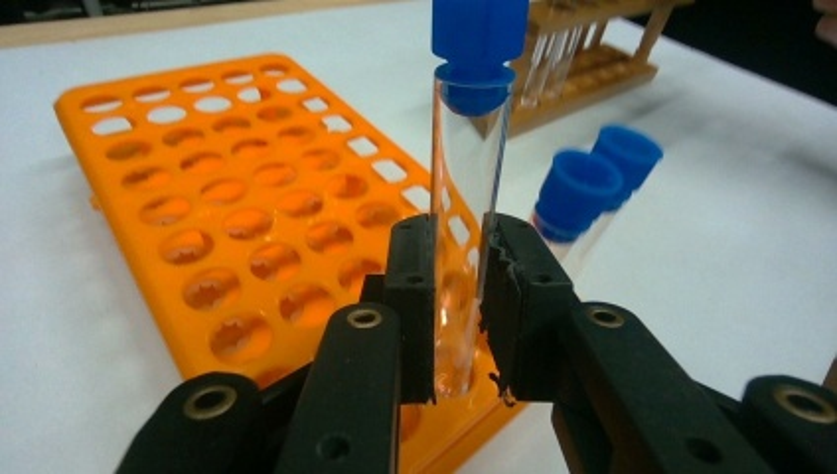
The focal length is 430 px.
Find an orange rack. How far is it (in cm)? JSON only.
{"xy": [196, 198], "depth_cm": 17.0}
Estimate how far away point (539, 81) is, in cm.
32.4
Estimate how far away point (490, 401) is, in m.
0.126
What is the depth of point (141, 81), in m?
0.223
